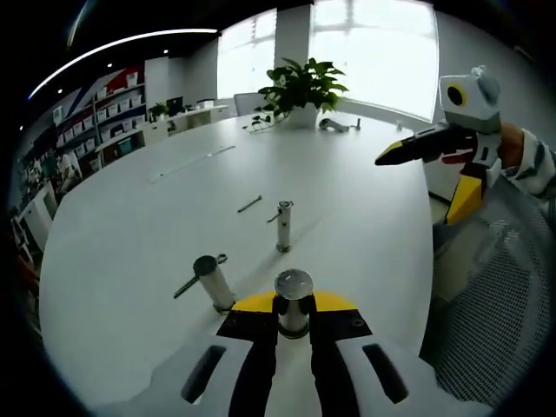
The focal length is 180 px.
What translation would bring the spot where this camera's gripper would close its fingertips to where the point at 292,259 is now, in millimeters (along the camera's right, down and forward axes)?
(-1, -4, 89)

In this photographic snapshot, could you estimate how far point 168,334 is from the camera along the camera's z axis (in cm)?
11.7

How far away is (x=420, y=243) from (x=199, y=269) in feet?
0.923

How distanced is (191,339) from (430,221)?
38.8 cm

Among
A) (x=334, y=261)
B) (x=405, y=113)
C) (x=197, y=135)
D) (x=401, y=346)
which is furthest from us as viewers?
(x=405, y=113)

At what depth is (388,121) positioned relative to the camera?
1.821 metres

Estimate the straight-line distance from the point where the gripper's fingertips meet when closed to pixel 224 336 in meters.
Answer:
0.064

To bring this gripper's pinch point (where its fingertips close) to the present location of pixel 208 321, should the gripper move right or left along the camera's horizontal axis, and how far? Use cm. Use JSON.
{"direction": "left", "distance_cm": 8.1}

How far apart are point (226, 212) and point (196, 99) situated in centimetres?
536.3

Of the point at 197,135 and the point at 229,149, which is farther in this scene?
the point at 197,135

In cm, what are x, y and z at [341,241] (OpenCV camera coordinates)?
(6.7, 3.8, 23.0)

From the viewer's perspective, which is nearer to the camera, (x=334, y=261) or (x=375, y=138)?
(x=334, y=261)

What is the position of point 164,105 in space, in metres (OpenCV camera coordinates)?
(-2.135, -1.807, 2.182)

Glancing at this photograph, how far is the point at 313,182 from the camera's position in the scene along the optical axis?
353 mm

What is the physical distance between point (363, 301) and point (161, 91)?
5.879 m

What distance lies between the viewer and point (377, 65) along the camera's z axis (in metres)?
1.540

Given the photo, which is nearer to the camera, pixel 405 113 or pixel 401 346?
pixel 401 346

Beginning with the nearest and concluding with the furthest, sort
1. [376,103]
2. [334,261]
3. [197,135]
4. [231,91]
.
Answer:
[334,261] → [197,135] → [376,103] → [231,91]

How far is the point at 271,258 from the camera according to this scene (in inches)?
8.07

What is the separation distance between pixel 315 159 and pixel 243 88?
3.575 meters

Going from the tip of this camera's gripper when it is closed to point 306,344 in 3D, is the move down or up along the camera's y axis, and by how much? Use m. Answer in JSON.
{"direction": "down", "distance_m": 0.055}

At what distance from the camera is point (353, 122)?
106.8 cm

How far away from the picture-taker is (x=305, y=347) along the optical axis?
4.90 inches

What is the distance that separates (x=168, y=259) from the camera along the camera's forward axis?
0.190 meters

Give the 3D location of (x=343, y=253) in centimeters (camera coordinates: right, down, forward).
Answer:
(6.5, 5.0, 21.3)

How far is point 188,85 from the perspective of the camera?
3.810 metres

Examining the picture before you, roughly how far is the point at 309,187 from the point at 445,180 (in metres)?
2.327
